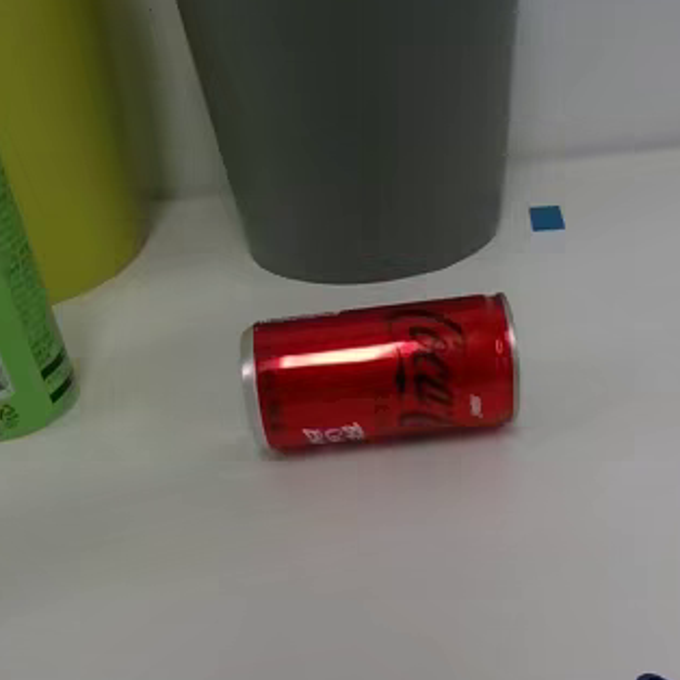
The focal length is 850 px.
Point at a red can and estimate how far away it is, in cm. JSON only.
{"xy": [380, 371], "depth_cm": 32.1}
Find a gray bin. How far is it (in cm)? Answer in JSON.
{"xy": [343, 31], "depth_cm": 39.1}
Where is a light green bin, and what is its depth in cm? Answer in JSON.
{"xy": [11, 53], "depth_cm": 42.3}
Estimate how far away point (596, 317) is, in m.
0.412
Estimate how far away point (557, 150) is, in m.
0.592
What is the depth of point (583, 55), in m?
0.551
